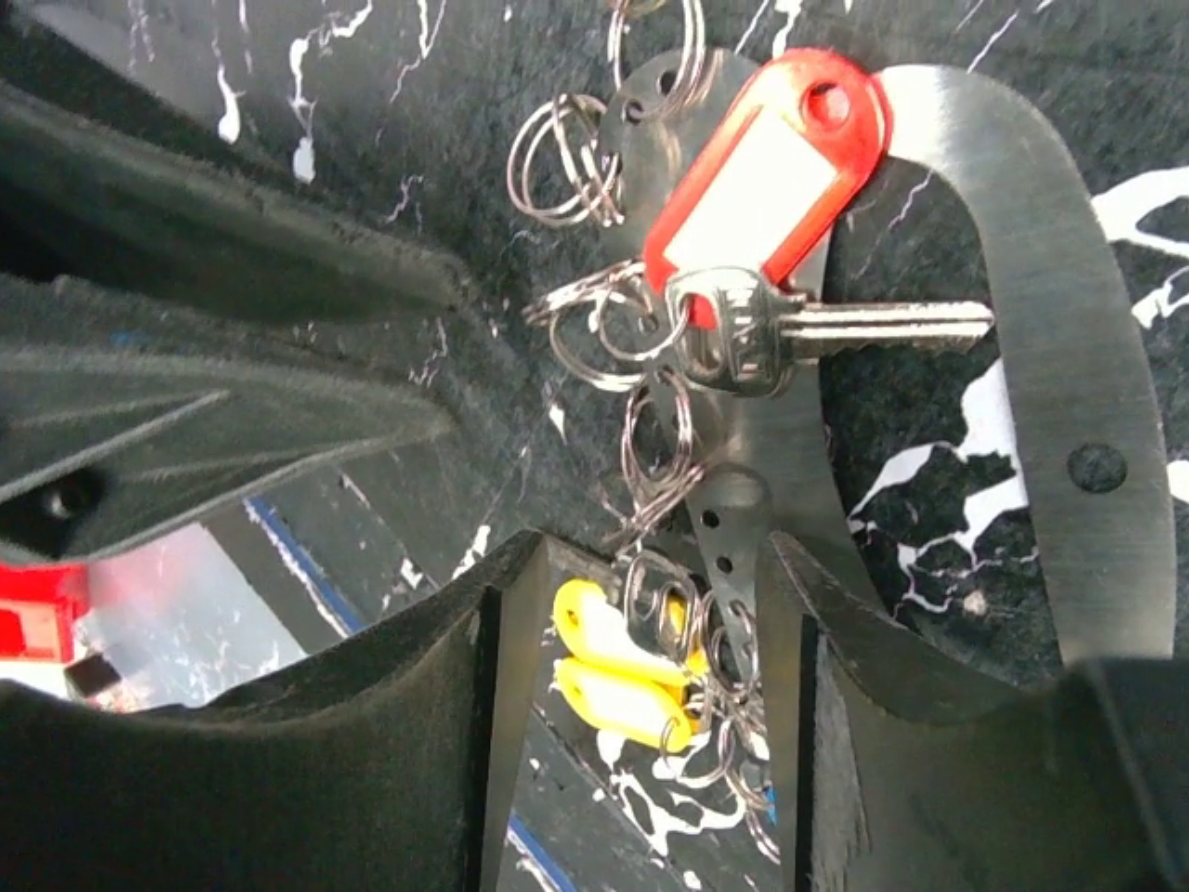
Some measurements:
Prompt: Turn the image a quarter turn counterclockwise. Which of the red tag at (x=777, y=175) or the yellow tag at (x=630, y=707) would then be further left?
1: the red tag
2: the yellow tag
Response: 1

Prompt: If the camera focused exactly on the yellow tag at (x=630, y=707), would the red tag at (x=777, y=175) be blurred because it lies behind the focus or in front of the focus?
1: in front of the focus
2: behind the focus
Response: 1

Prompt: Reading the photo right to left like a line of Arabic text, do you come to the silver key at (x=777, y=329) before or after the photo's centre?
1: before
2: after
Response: 1

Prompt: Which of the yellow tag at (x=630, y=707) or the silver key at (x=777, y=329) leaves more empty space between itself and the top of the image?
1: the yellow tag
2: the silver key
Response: 1

